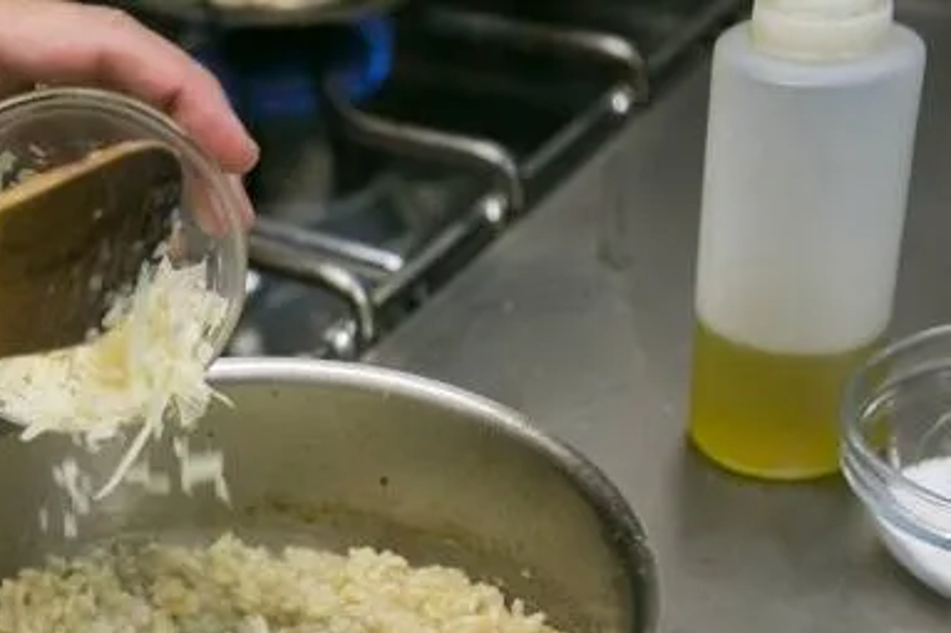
### How far into the scene is the yellow oil in bottle, counting from the camera?
A) 63.9 in B) 34.7 in C) 18.9 in
B

### the depth at the saucepan rim?
A) 58.0 in B) 32.9 in
B

### Please give distance of the small glass bowl at (68, 142) from the saucepan rim at (259, 373).
A) 3.1 in B) 1.6 in
A

